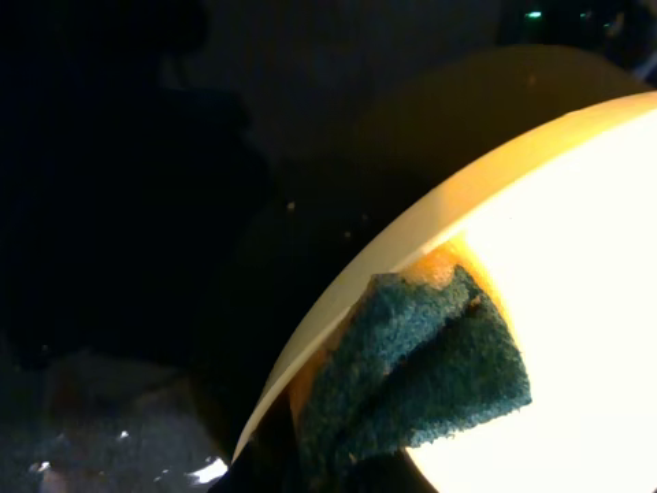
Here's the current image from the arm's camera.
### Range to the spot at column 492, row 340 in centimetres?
8.5 centimetres

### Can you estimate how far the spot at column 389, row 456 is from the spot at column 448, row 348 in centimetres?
2.5 centimetres

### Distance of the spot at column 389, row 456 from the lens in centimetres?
6.4 centimetres

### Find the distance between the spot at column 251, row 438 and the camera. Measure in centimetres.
6.8 centimetres

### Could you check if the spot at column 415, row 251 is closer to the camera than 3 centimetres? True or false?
false

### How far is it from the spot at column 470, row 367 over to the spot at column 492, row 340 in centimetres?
0.8 centimetres

